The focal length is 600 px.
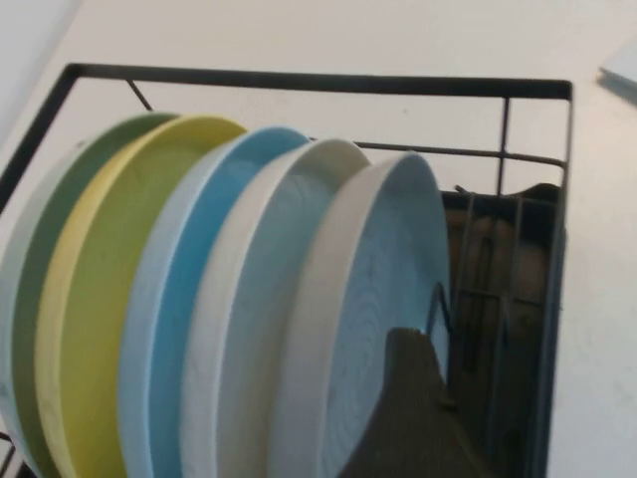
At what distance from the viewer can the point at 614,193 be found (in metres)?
0.41

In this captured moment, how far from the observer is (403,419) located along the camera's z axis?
8.3 centimetres

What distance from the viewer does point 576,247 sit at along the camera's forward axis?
403 mm

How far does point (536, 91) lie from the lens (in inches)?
13.40
